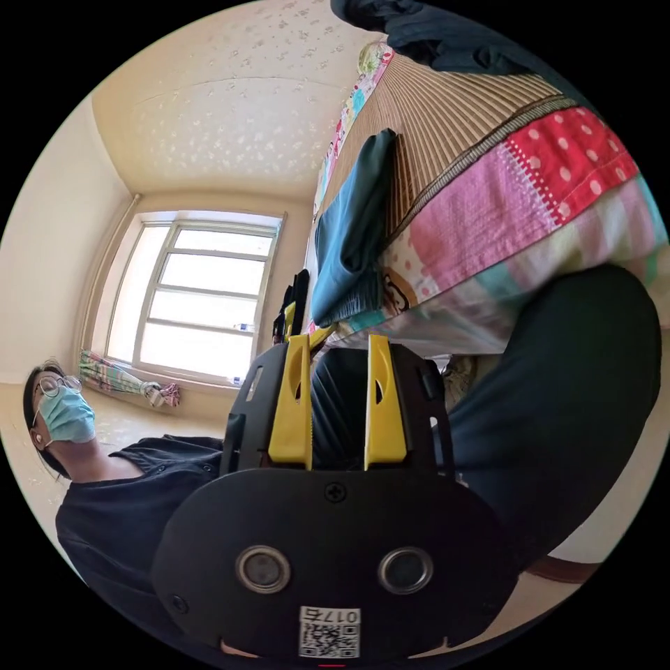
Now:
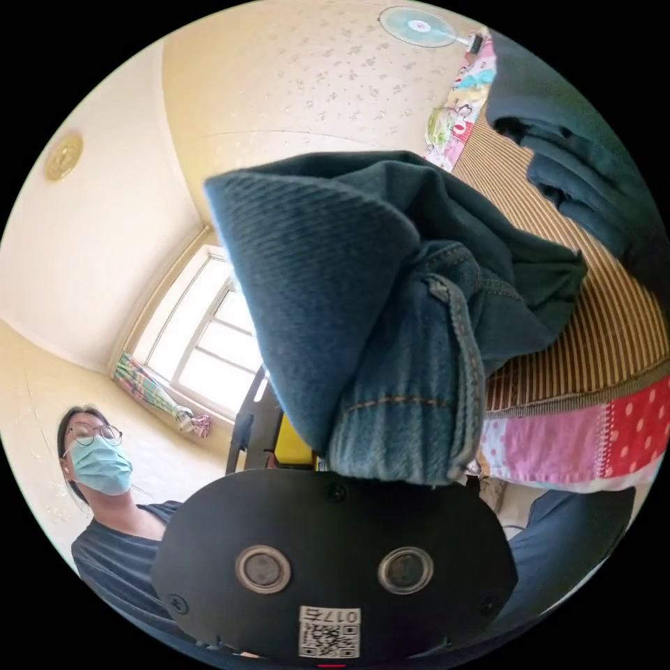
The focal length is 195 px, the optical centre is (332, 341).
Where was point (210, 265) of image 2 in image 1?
[145, 233]
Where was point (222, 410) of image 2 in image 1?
[186, 374]
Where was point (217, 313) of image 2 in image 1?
[160, 278]
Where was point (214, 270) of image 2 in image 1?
[150, 237]
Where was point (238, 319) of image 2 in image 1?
[181, 279]
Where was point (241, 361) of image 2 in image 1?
[193, 320]
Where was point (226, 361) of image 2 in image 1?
[179, 324]
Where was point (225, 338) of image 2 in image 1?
[173, 301]
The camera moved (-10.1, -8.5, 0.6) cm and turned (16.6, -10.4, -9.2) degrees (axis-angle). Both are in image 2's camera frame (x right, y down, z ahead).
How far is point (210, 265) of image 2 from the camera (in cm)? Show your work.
In image 1: (145, 233)
Lens distortion: too large to triangulate
Estimated depth ~ 218.7 cm
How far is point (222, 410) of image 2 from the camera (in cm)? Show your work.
In image 1: (186, 374)
Lens distortion: too large to triangulate
Estimated depth ~ 156.6 cm
